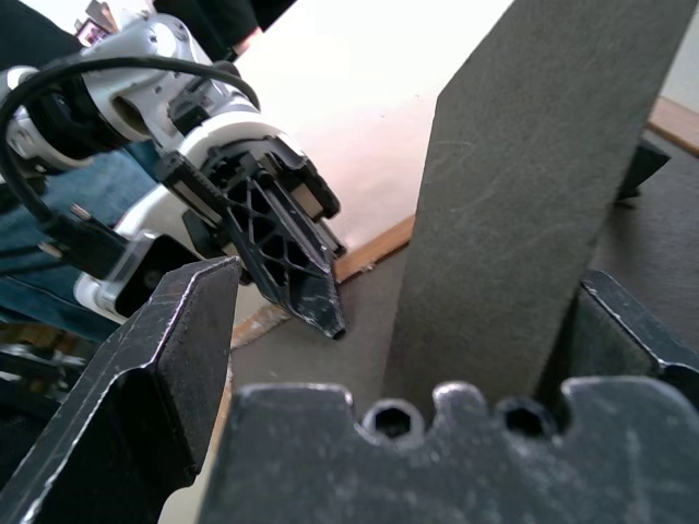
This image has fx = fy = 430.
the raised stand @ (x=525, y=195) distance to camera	8.5 centimeters
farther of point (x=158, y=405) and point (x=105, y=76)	Point (x=105, y=76)
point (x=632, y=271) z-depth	12.5 centimeters
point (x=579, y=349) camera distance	7.5 centimeters
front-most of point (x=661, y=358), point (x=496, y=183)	Point (x=661, y=358)
